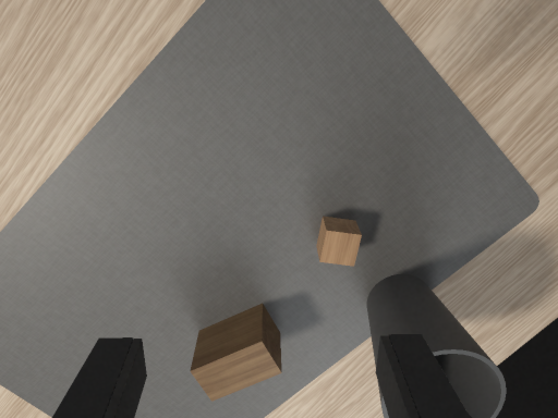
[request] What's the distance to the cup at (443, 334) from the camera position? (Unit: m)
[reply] 0.289 meters
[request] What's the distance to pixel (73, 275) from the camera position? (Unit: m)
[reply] 0.371 meters
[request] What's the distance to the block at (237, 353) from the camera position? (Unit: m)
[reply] 0.343 meters
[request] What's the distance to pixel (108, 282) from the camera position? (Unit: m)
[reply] 0.374 meters
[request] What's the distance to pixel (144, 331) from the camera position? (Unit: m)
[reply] 0.392 meters
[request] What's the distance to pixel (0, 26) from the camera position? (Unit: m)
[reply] 0.301 meters
